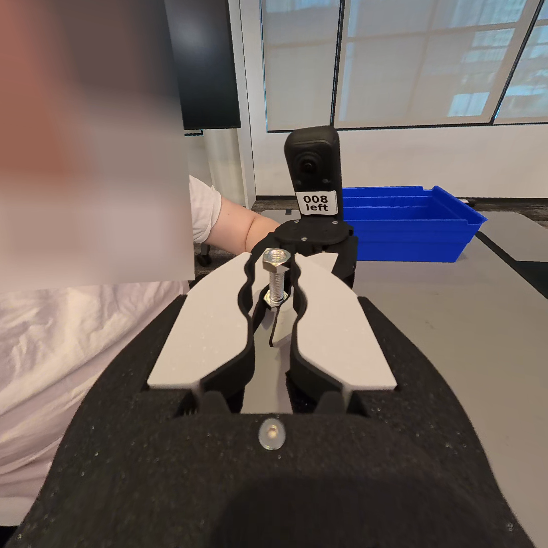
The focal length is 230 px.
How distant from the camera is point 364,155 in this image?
254.3 cm

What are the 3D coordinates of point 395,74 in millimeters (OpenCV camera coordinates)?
(1155, -1889, 2181)

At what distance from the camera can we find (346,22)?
2024 mm

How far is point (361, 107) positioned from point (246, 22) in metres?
1.303

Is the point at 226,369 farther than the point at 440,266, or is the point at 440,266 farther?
the point at 440,266

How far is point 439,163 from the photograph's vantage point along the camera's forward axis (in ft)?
8.160

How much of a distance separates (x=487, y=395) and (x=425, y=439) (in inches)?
13.08

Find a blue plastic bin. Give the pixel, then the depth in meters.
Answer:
[415, 228], 0.442 meters

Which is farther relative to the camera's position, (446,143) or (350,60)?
(446,143)

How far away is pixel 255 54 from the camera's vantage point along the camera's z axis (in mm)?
2184

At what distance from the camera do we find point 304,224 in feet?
0.776

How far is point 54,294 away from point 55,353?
0.063 meters

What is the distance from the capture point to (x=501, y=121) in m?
2.270

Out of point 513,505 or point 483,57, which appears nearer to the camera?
point 513,505

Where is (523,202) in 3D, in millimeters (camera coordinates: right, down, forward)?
(2801, -799, 2580)

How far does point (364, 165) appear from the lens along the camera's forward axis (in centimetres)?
260.4

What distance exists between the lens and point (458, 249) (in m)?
0.466

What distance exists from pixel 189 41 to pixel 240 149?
108.6 cm
